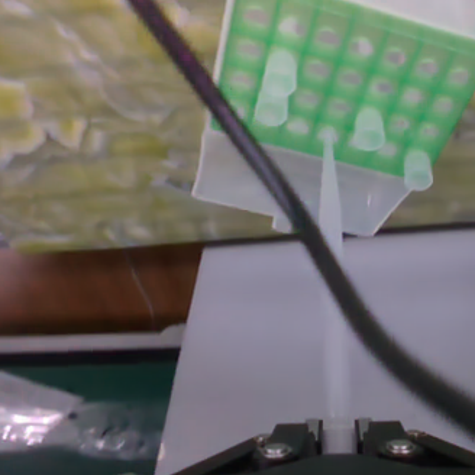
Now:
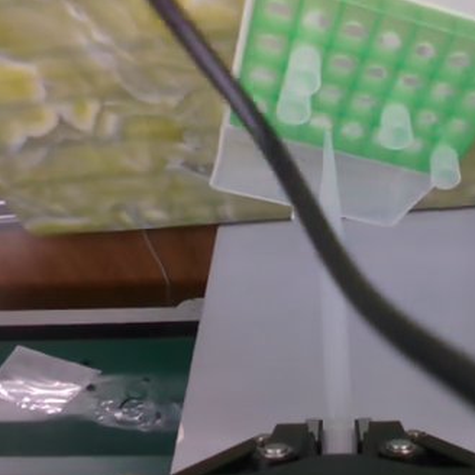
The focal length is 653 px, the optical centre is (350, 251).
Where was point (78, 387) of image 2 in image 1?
[60, 415]
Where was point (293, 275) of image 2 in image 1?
[276, 295]
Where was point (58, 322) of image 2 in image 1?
[41, 348]
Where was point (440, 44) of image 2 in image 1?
[410, 50]
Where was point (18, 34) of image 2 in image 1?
[8, 51]
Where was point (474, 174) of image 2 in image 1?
[452, 191]
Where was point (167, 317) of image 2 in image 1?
[150, 343]
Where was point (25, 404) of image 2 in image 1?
[6, 433]
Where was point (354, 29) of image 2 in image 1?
[328, 36]
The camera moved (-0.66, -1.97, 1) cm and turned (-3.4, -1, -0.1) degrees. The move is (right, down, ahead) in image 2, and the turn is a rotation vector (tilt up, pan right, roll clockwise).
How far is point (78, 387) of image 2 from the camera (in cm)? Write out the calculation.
Same point in image 1: (60, 415)
Lens distortion: small
Without the rotation = (60, 415) rotated by (3.4, 1, 0.1) degrees = (77, 373)
Parallax in y = 373 - 387 = -14 px
Pixels from centre = 373 - 251 = 122 px
Depth = (focal length × move down - pixels from centre × move ahead) / parallax = (653 × (-1.97) - 122 × 1) / (-14) = (-1286.41 - 122) / (-14) = -1408.41 / (-14) = 100.6 cm
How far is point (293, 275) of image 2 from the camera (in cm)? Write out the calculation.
Same point in image 1: (276, 295)
Lens distortion: small
Without the rotation = (276, 295) rotated by (3.4, 1, 0.1) degrees = (288, 256)
Parallax in y = 256 - 275 = -19 px
Pixels from centre = 256 - 251 = 5 px
Depth = (focal length × move down - pixels from centre × move ahead) / parallax = (653 × (-1.97) - 5 × 1) / (-19) = (-1286.41 - 5) / (-19) = -1291.41 / (-19) = 68.0 cm
